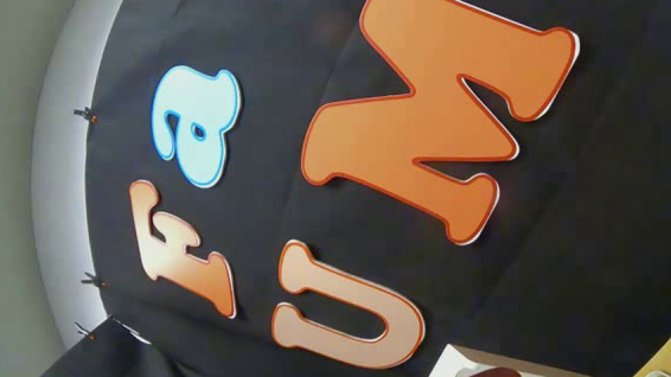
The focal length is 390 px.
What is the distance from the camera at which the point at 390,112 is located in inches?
20.65

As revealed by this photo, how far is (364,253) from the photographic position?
0.61 meters

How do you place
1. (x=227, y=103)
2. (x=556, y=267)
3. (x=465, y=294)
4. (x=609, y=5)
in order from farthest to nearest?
(x=227, y=103), (x=465, y=294), (x=556, y=267), (x=609, y=5)

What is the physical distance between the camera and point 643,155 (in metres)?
0.41

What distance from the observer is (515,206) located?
49.8 cm

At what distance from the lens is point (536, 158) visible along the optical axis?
46.9cm

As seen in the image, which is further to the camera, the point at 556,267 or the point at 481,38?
the point at 556,267

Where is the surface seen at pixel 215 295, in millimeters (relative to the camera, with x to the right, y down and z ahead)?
(-283, 253, 798)

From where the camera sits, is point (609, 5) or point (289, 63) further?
point (289, 63)

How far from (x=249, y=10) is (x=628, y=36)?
586 mm

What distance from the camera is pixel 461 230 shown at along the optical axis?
0.53 m

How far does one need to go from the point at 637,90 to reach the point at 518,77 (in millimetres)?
173

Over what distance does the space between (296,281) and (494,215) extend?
37.6 cm

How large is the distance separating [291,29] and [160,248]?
60.6cm

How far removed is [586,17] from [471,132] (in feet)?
0.83

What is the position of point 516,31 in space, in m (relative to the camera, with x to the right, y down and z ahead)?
(0.221, -0.246, 0.432)

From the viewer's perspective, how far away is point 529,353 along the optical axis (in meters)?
0.56

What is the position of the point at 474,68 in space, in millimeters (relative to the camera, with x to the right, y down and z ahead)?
(174, -187, 466)

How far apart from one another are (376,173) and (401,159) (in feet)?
0.15

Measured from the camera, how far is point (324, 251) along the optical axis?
2.094ft

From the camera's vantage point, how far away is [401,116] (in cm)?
52.1

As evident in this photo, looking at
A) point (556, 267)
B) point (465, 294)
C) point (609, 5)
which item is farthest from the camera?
point (465, 294)

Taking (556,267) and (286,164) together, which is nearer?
(556,267)
